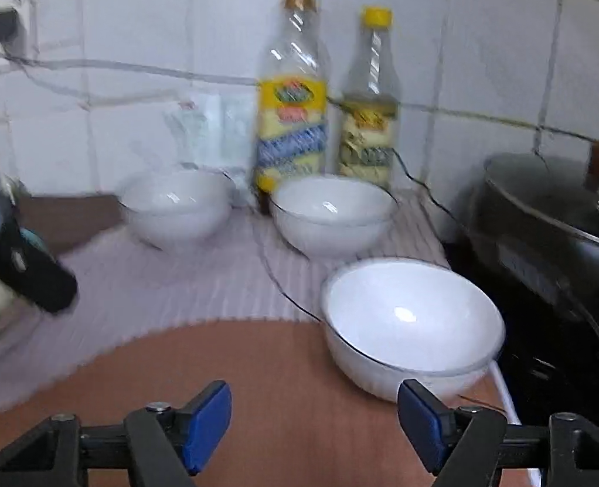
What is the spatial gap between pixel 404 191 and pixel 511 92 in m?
0.201

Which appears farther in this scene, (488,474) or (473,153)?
(473,153)

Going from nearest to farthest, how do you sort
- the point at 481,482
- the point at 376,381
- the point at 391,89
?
the point at 481,482 → the point at 376,381 → the point at 391,89

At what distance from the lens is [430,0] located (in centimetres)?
45.0

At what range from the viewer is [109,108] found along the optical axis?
0.532 m

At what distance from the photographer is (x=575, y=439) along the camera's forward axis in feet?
0.234

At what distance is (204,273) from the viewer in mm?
404

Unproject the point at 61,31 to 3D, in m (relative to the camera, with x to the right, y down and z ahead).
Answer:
(-0.320, -0.296, 0.477)

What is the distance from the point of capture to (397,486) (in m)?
0.214

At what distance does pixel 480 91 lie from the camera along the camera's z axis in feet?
1.635

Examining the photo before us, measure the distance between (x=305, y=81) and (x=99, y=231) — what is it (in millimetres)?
288

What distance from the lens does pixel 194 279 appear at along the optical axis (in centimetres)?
39.5

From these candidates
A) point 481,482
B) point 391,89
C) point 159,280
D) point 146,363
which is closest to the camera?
point 481,482

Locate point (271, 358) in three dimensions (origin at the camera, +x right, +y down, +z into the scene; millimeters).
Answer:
(-20, 83, 307)

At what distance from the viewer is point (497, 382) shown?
28.5cm

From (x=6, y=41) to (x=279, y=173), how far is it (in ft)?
1.479

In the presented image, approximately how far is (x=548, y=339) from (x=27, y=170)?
0.718 m

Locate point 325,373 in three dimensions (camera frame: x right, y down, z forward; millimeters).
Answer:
(18, 91, 296)

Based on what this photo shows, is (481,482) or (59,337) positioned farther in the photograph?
(59,337)

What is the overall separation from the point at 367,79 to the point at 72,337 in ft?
1.285

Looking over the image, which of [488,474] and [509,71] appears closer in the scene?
[488,474]

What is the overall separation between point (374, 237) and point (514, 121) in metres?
0.292

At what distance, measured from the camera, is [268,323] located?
343 mm
